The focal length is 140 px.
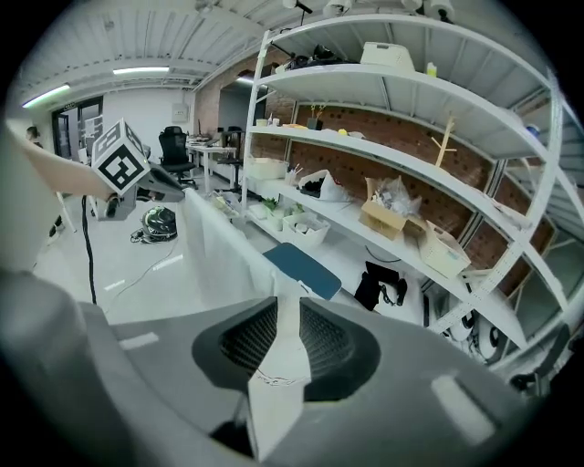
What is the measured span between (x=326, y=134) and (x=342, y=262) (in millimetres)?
923

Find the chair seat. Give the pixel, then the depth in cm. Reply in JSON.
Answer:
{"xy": [300, 266], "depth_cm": 67.0}

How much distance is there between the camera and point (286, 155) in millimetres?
1552

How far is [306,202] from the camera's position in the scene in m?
0.921

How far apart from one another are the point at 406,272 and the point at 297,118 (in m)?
1.982

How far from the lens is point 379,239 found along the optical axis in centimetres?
66.2

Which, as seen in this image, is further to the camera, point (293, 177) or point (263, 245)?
point (263, 245)

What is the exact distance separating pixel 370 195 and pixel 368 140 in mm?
724

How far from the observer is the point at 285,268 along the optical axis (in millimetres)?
653

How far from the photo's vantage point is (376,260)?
1153 millimetres

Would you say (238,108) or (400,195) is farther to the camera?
(238,108)

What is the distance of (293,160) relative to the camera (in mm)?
1589

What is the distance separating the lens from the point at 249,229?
146.4 centimetres

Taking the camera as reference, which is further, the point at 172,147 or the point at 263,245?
the point at 172,147

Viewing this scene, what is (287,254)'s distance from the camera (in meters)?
0.722

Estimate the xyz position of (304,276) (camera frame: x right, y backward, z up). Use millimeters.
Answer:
(71, -624, -215)

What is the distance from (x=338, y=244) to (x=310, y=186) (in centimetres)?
62.2

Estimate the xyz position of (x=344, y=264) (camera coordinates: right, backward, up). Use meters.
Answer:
(0.450, -1.061, -0.270)
